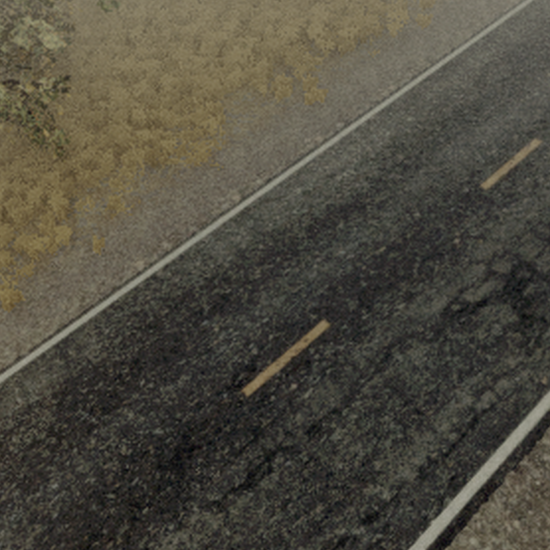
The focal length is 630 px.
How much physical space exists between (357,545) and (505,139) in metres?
10.2

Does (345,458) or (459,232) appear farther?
(459,232)

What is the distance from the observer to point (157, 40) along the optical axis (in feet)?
65.0

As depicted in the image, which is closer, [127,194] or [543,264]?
[543,264]

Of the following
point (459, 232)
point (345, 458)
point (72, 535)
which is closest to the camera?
point (72, 535)

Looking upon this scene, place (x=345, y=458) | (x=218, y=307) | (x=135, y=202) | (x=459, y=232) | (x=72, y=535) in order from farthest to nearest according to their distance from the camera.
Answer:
(x=135, y=202) → (x=459, y=232) → (x=218, y=307) → (x=345, y=458) → (x=72, y=535)

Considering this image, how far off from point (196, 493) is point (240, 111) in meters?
10.5

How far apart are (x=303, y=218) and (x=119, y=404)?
5.89 meters

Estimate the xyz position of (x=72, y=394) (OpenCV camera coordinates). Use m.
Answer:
(-3.98, 2.29, 12.18)

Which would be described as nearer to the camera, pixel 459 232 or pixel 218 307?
pixel 218 307

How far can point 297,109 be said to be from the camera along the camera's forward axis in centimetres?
1754

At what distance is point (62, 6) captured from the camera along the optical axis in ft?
70.1

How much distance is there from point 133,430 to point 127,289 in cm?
327

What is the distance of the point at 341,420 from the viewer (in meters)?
11.9

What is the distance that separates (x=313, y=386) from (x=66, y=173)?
888 cm

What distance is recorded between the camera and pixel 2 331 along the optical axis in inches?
524

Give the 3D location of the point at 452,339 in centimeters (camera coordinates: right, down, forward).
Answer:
(324, 113, 1289)

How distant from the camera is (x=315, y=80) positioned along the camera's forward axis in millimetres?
17860

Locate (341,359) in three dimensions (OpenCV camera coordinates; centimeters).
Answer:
(116, 152, 1260)

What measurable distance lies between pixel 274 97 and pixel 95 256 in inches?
280

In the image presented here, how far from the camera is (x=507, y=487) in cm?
1150

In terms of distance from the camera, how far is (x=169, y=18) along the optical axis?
20662 mm

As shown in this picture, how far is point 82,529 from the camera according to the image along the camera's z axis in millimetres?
10701
